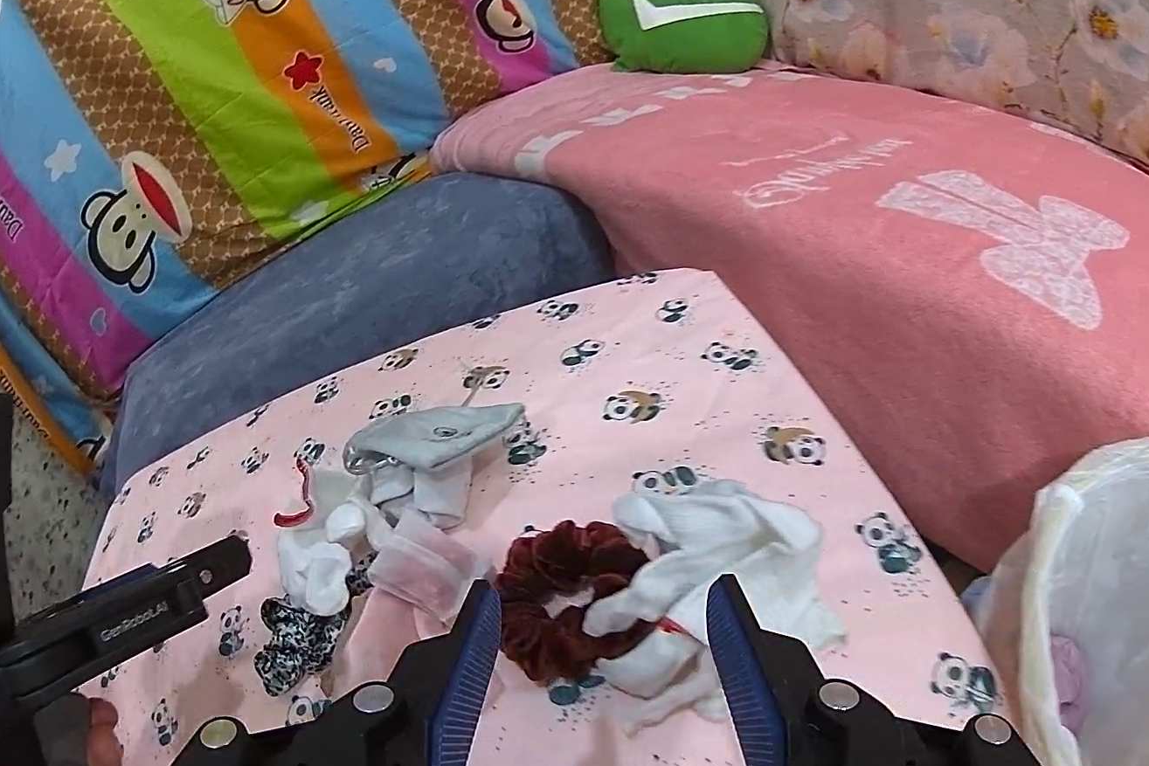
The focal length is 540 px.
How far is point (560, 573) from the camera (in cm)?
24.3
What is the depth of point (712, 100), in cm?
65.3
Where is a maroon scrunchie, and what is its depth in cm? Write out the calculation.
Location: (572, 556)
Edge pixels: (566, 520), (581, 677)
Size in the image = √((581 − 566)² + (677 − 520)²) = 158 px
Real size ≈ 7.1 cm
Depth = focal length × real size ÷ size in the image = 540 × 7.1 ÷ 158 = 24.3 cm
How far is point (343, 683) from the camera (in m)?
0.198
